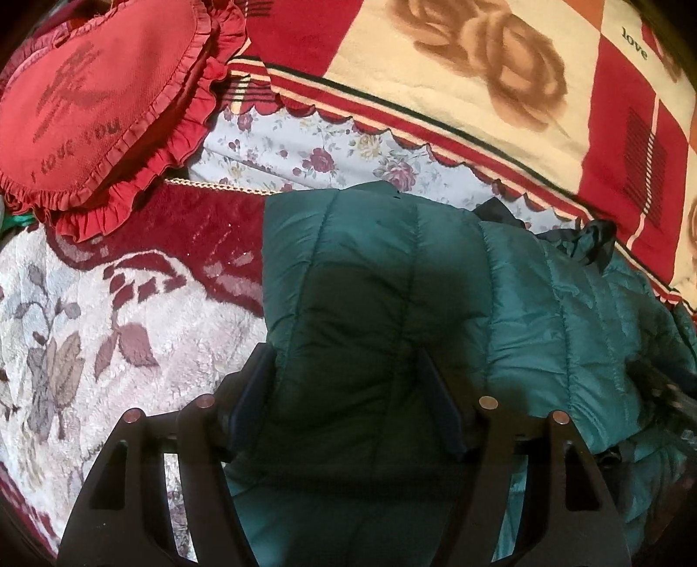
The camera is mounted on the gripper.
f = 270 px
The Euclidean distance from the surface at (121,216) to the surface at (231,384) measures two hundred seventy-nine millimetres.
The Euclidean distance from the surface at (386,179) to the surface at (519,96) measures one hundred sixty-eight millimetres.
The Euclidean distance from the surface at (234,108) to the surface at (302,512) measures three hundred twenty-six millimetres.
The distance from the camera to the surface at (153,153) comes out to two hundred twenty-one millimetres.
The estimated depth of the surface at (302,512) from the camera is seventy-four millimetres.
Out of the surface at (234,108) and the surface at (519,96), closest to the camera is the surface at (519,96).
